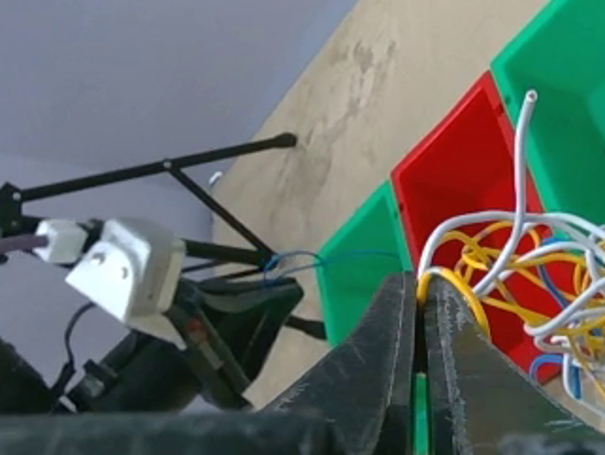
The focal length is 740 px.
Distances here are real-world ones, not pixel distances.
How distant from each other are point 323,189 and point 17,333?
0.42 metres

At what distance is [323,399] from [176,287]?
1.170 feet

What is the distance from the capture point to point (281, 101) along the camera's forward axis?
3.201 ft

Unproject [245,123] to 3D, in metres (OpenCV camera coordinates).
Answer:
(-0.074, -0.142, 1.037)

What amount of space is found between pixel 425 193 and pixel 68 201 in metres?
0.67

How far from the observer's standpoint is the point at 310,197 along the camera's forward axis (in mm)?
841

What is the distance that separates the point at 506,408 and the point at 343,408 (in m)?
0.02

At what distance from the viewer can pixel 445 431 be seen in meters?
0.07

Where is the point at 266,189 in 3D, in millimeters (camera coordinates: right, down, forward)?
(-42, -47, 945)

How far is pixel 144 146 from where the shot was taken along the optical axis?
3.515 ft

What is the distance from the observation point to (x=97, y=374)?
450 mm

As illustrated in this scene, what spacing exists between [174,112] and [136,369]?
2.015ft

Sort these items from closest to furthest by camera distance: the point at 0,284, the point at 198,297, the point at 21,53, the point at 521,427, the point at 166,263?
the point at 521,427
the point at 166,263
the point at 198,297
the point at 21,53
the point at 0,284

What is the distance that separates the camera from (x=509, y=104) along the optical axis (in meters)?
0.45

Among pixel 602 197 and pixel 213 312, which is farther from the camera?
pixel 213 312

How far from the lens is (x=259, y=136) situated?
1.01 m

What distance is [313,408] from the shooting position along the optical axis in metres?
0.08

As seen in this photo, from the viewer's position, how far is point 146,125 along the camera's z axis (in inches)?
40.60

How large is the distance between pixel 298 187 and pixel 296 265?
93 mm

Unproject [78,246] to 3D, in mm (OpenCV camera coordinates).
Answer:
(-113, 9, 406)

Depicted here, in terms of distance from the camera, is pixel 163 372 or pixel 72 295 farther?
pixel 72 295

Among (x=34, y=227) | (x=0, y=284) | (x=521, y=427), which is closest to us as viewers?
(x=521, y=427)

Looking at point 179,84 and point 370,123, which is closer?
point 370,123
